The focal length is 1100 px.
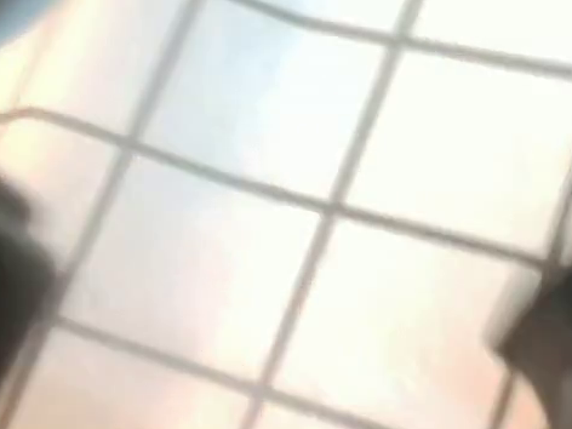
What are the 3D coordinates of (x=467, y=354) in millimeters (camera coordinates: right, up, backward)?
(34, -27, -207)

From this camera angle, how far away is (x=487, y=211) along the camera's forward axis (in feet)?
0.700

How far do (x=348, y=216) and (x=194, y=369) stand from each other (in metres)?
0.045

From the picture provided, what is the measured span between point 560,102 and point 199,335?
0.293ft

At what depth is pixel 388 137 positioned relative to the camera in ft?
0.756

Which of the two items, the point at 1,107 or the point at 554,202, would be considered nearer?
the point at 554,202

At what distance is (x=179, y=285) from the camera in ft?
0.787

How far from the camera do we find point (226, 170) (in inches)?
9.56

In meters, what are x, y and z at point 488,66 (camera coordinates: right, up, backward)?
(0.042, 0.031, -0.223)

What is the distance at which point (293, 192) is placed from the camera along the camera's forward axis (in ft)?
0.778

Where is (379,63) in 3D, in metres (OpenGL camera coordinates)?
(0.020, 0.033, -0.237)

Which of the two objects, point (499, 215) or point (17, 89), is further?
point (17, 89)

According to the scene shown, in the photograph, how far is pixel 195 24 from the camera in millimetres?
247

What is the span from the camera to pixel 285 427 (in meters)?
0.222

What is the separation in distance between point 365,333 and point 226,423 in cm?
3.4

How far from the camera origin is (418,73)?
0.759 feet

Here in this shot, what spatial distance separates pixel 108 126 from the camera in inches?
9.62

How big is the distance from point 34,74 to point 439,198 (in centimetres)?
11.0

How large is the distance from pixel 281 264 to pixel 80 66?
0.223 ft

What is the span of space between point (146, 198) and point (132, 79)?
2.6cm
